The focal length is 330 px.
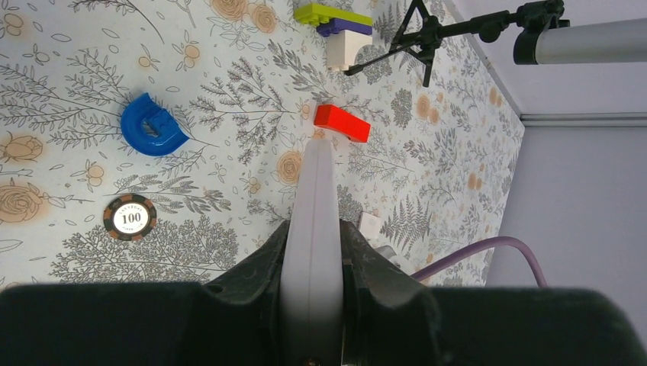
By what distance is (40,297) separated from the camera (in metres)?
0.03

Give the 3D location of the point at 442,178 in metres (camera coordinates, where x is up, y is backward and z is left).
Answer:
(0.016, -0.632, -0.226)

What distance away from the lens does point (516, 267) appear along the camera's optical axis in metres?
0.85

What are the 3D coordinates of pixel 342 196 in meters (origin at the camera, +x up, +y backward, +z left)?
(-0.013, -0.450, -0.023)

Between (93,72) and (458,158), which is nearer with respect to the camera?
(93,72)

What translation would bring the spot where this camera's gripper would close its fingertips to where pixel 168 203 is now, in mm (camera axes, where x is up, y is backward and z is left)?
(3, -149, 140)

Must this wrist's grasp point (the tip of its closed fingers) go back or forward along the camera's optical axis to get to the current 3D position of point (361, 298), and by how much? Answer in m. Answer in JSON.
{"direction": "back", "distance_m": 0.073}

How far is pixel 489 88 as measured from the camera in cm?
72.3

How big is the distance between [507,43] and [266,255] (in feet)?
2.41

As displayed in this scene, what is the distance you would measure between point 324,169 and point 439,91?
0.51m

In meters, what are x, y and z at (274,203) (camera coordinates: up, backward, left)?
(-0.020, -0.376, 0.058)

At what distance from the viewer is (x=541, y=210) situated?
2.791 feet

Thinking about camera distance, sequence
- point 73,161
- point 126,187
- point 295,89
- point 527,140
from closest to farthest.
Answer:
point 73,161, point 126,187, point 295,89, point 527,140

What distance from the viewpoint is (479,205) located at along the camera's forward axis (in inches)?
30.33

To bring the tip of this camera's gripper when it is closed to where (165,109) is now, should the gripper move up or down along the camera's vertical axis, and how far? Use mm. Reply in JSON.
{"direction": "up", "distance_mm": 83}

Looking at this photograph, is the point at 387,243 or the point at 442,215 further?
the point at 442,215

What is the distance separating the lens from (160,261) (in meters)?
0.30

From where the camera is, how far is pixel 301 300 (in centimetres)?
7.9

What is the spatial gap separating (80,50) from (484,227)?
2.755 feet

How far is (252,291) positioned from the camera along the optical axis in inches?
2.90

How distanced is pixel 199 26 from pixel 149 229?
0.617 feet

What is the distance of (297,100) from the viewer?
378 millimetres

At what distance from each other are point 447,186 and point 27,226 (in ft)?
2.03

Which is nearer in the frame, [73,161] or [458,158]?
[73,161]

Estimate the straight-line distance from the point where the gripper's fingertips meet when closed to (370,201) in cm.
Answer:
35.0

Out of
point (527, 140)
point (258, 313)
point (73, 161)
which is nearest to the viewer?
point (258, 313)

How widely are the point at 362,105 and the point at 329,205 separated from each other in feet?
1.18
